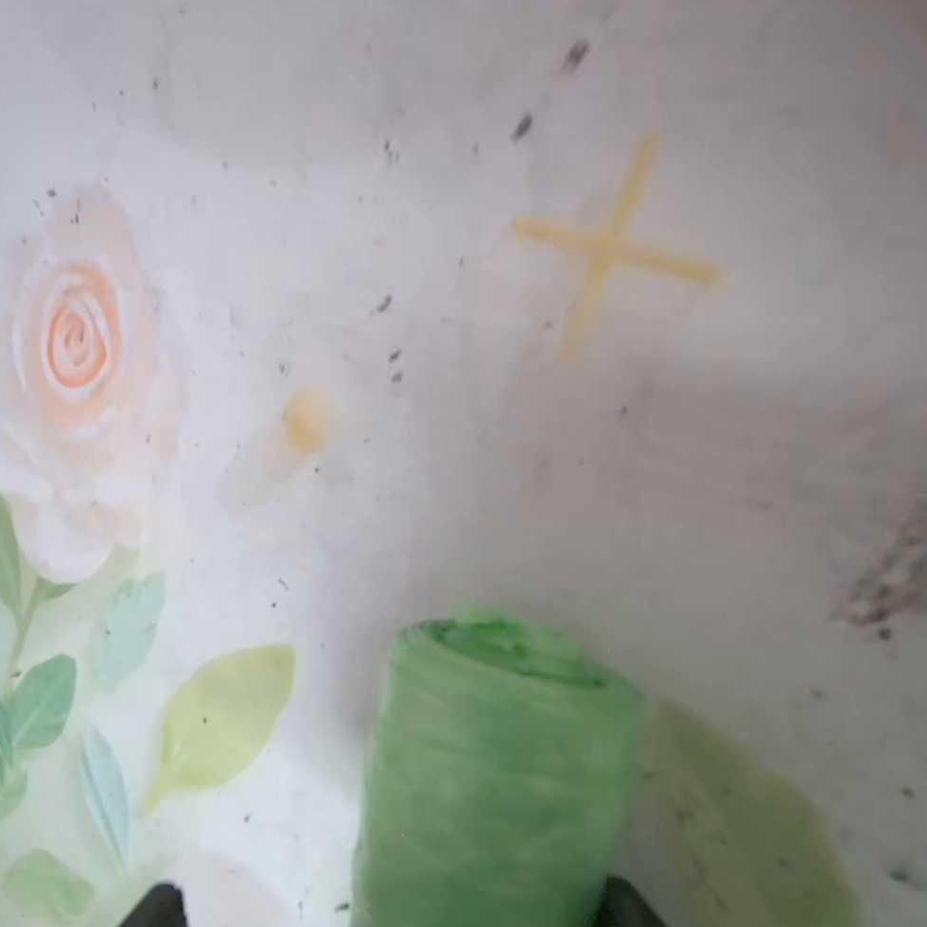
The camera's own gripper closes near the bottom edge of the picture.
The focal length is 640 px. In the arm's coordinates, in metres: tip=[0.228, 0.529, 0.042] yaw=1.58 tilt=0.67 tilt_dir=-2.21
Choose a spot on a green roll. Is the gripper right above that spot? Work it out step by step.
Green roll: pixel (499, 774)
Spot straight below the gripper: (390, 908)
Gap right in the picture ≈ 0.018 m
Gap up in the picture ≈ 0.024 m
Picture right, in the arm's axes = (cos(yaw), sin(yaw)) = (cos(1.58), sin(1.58)) = (-0.009, 1.000)
Picture up, in the arm's axes = (-sin(yaw), cos(yaw)) = (-1.000, -0.009)
Move = gap right * picture right + gap up * picture up = 0.018 * (-0.009, 1.000) + 0.024 * (-1.000, -0.009) = (-0.024, 0.018) m
Goal = tip + move = (0.228, 0.529) + (-0.024, 0.018) = (0.204, 0.547) m
Distance to move = sqrt((-0.024)^2 + 0.018^2) = 0.030 m
Lined up (within 0.02 m)? 0.030 >= 0.02, so no
